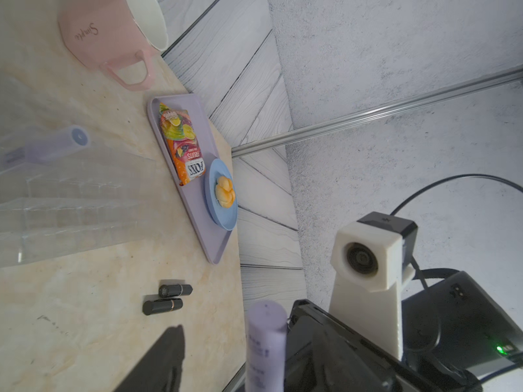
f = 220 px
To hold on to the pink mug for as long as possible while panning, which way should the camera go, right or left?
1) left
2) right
1
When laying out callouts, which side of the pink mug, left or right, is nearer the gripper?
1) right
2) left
1
